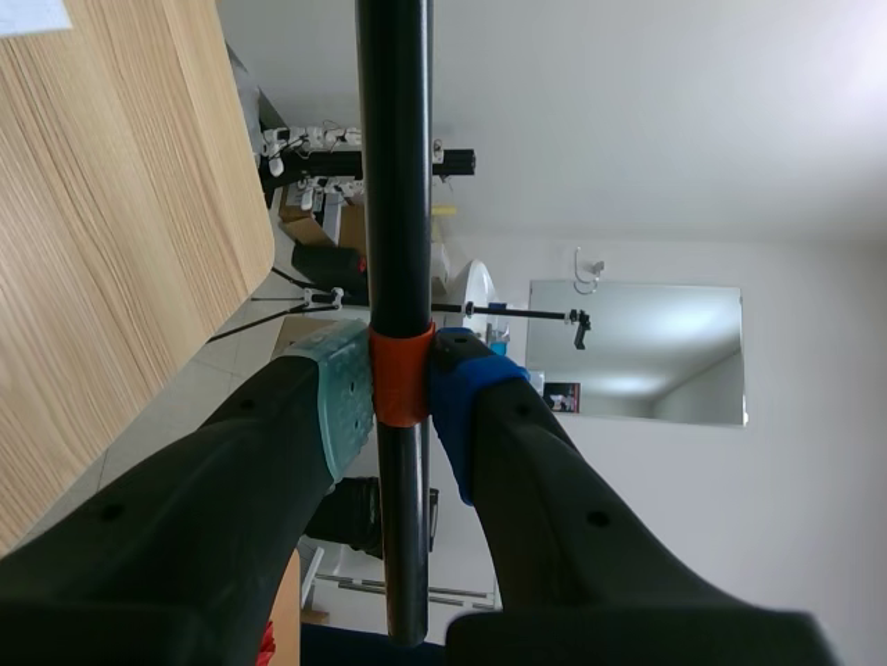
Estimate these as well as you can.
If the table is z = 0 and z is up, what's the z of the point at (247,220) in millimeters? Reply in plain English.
Its height is 0 millimeters.
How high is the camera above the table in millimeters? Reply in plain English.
It's 305 millimeters up.
